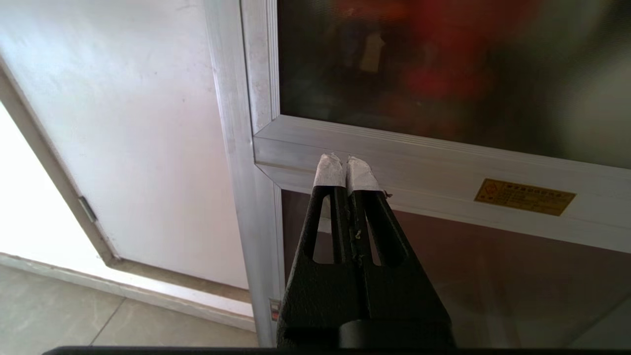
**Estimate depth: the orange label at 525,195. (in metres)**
0.326 metres

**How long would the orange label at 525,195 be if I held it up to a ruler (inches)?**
3.4 inches

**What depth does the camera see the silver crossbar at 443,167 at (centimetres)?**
33.1 centimetres

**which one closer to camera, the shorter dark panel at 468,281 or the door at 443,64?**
the door

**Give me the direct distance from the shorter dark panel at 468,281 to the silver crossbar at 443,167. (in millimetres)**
198 millimetres

